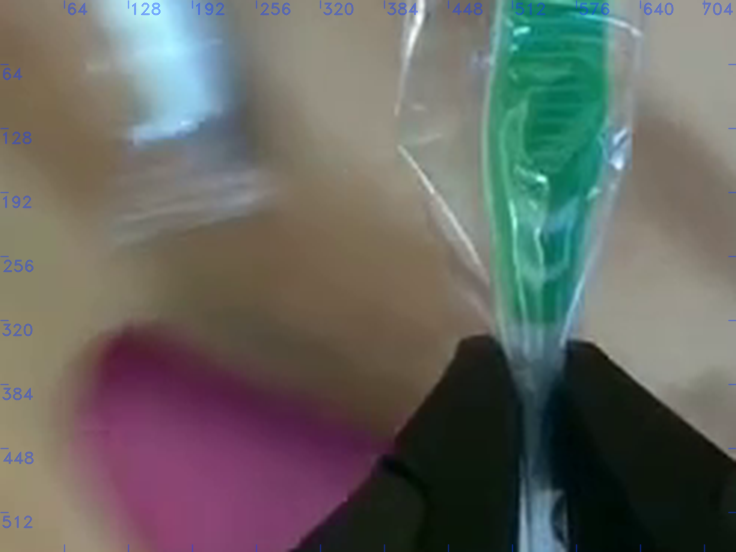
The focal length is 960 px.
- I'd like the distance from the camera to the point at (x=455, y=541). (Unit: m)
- roughly 0.064 metres
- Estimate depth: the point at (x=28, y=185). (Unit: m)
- roughly 0.190 metres
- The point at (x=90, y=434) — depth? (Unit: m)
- roughly 0.193 metres
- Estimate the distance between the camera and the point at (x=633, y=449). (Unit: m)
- roughly 0.078 metres
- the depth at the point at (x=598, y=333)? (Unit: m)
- roughly 0.187 metres
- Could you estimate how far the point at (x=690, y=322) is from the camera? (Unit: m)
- roughly 0.185 metres
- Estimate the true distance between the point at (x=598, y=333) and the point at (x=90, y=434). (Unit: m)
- roughly 0.101 metres
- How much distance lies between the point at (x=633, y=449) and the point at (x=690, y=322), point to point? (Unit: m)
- roughly 0.115 metres
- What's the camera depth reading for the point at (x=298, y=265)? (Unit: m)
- roughly 0.189 metres
